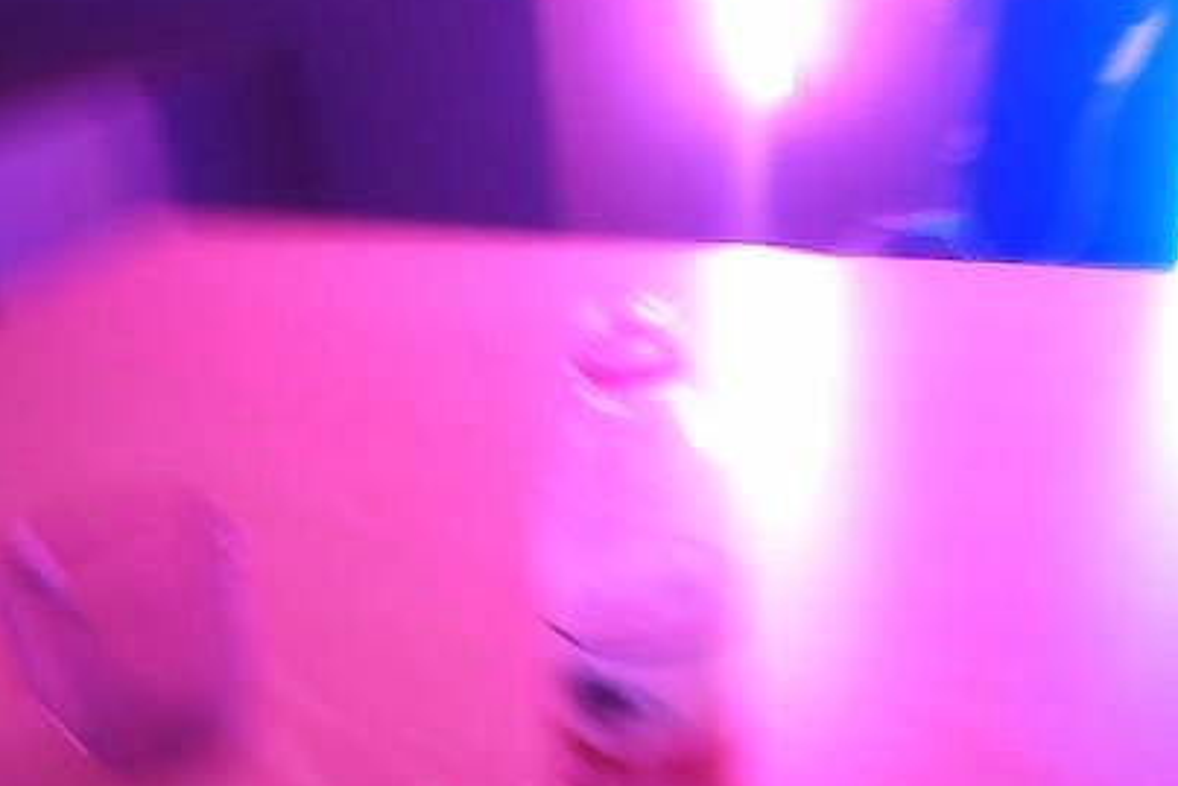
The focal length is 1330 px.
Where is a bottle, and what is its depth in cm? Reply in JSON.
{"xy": [635, 571], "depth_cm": 39.4}
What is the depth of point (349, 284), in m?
1.04
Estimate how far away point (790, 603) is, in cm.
61.2
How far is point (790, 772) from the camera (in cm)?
51.8
